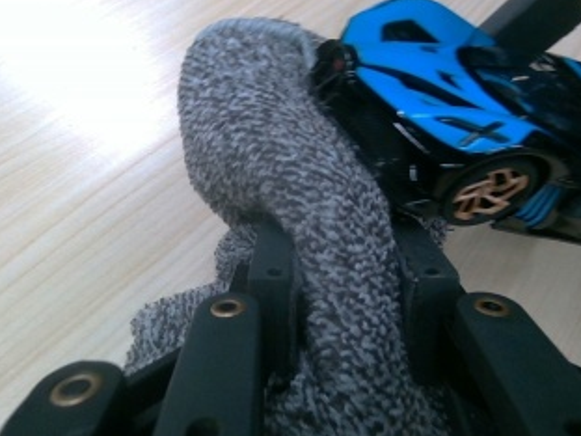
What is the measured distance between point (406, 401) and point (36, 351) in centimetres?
15.6

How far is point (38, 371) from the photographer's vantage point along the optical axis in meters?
0.16

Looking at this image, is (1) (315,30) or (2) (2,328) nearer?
(2) (2,328)

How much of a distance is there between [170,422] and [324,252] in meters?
0.04

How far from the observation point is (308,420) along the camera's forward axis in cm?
6.3

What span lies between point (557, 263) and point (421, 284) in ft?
0.50

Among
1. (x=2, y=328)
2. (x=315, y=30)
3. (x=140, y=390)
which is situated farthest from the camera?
(x=315, y=30)

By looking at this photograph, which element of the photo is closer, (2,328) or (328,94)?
(328,94)

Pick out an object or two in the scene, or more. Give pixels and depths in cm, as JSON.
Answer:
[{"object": "car", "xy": [481, 107], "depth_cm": 8.5}, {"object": "grey knitted cloth", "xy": [304, 181], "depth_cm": 7.7}]

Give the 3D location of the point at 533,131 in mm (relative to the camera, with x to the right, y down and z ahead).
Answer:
(48, -17, 78)

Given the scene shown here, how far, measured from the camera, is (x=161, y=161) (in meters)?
0.21

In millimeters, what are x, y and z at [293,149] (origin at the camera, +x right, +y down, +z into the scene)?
(1, -13, 79)

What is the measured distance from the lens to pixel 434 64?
9.5cm

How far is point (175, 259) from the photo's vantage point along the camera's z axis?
0.18m

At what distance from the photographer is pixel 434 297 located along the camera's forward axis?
6.9 cm

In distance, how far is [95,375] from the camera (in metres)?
0.06

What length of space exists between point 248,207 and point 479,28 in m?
0.10

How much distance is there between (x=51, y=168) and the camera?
0.694ft
